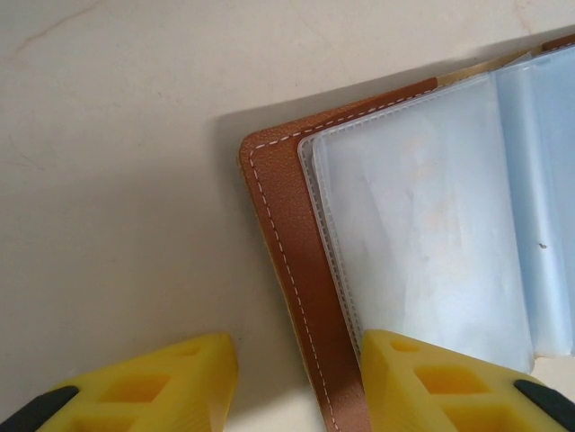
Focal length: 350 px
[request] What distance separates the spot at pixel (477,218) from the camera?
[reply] 4 in
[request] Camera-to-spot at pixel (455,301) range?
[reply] 4 in
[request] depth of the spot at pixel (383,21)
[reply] 4 in
